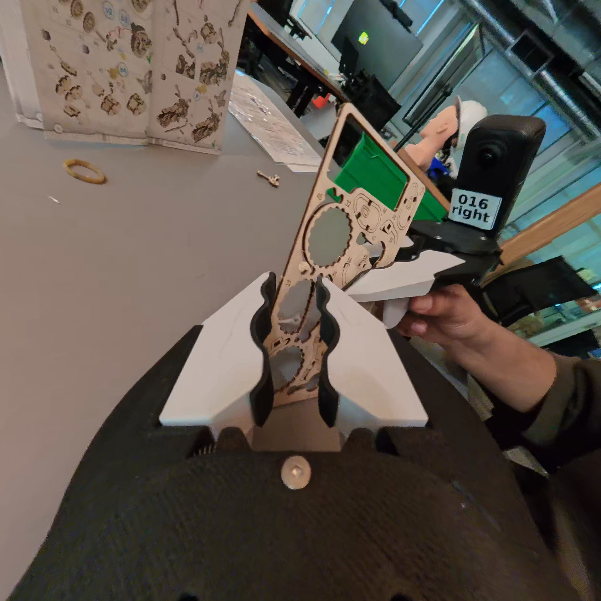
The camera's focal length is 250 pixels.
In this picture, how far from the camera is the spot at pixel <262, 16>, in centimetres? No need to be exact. 183 centimetres, roughly.
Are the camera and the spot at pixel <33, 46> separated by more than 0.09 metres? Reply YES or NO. YES
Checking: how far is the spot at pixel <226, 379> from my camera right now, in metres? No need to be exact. It's roughly 0.07 metres from the lens.
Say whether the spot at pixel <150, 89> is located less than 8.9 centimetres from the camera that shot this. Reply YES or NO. NO
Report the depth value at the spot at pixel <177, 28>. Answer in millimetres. Somewhere near 202 millimetres.
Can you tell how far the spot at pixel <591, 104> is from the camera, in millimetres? Roughly 3773 millimetres from the viewpoint.
